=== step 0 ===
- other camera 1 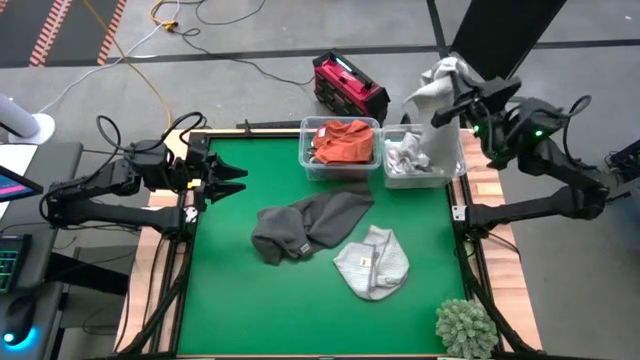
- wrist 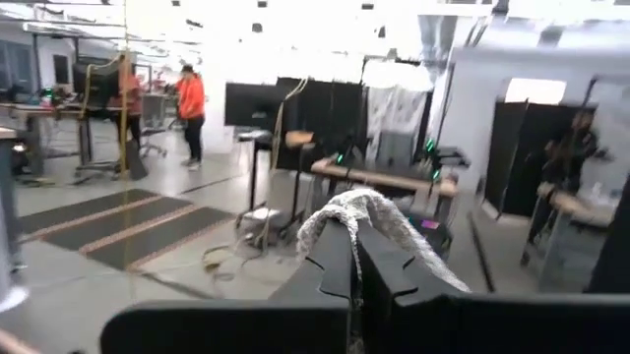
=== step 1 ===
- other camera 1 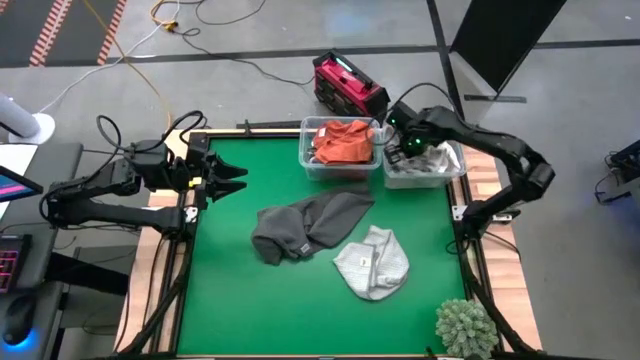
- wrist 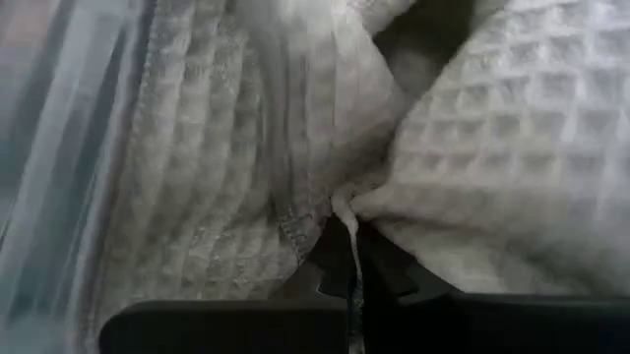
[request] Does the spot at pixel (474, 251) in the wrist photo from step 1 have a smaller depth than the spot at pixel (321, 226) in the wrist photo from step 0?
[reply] yes
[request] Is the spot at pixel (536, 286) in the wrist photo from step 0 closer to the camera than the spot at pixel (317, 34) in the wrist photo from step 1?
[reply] no
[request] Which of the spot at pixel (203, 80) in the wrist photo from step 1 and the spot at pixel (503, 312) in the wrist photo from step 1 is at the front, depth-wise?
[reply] spot at pixel (503, 312) in the wrist photo from step 1
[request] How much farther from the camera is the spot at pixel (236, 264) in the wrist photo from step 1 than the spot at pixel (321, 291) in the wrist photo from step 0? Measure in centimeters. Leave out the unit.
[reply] 3.8
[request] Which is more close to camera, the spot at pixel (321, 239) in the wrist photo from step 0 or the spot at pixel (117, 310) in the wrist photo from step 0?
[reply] spot at pixel (321, 239) in the wrist photo from step 0
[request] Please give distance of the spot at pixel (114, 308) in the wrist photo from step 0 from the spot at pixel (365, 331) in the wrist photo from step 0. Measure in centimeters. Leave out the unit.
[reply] 237.2
